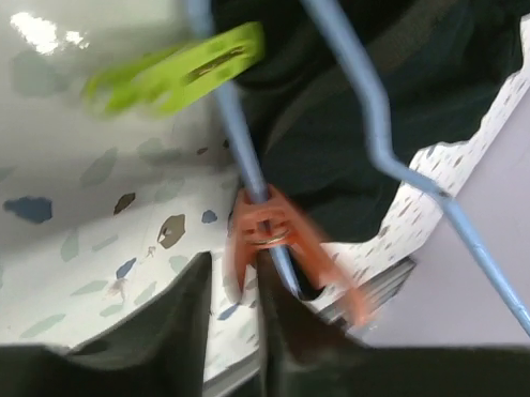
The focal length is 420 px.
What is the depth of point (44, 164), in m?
0.12
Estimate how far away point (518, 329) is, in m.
0.57
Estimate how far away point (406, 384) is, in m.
0.03
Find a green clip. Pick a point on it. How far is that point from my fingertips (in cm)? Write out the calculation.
Where the fingertips would meet: pixel (234, 256), depth ~ 14.8 cm
Green clip: pixel (168, 79), depth ~ 10.5 cm
Forward = object depth - fingertip depth = 10.5 - 14.8 = -4.3 cm
Right of the fingertips ~ -1.4 cm
Down from the fingertips ~ -5.2 cm
Total distance = sqrt(forward**2 + right**2 + down**2) = sqrt((-4.3)**2 + (-1.4)**2 + (-5.2)**2) = 6.9 cm
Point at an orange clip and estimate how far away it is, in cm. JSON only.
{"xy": [270, 224], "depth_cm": 15.1}
